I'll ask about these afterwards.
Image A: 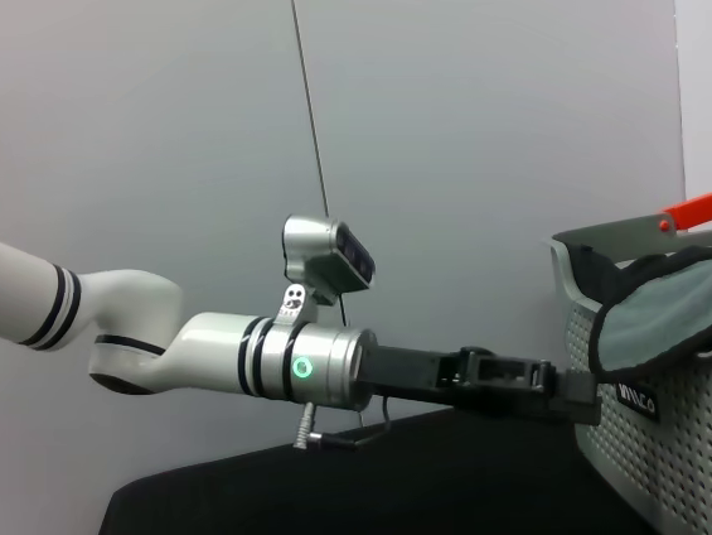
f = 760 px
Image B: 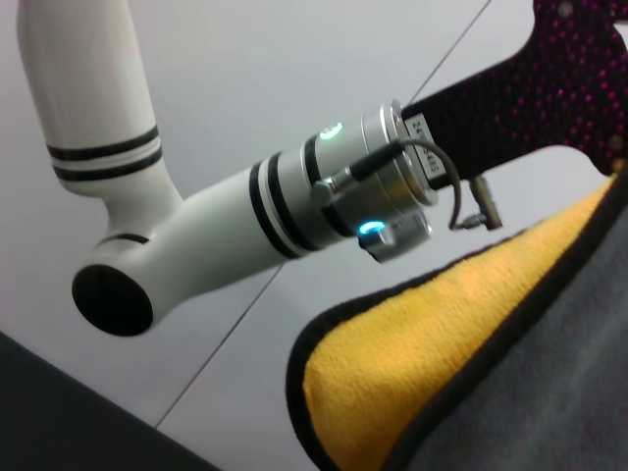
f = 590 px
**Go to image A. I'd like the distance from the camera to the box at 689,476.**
Its depth is about 47 cm.

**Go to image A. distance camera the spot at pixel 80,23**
Looks like 70 cm.

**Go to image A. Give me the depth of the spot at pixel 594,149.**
Around 81 cm.

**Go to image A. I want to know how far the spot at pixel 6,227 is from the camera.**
Estimated at 71 cm.

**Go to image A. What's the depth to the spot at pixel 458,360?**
The camera is 47 cm from the spot at pixel 458,360.

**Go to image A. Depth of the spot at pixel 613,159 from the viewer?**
Depth: 82 cm.

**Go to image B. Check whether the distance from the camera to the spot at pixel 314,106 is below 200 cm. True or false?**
true

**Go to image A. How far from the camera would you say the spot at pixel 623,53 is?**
The spot at pixel 623,53 sits about 80 cm away.

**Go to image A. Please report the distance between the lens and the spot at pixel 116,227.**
That's 73 cm.

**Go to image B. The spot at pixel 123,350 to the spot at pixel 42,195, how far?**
It's about 17 cm.

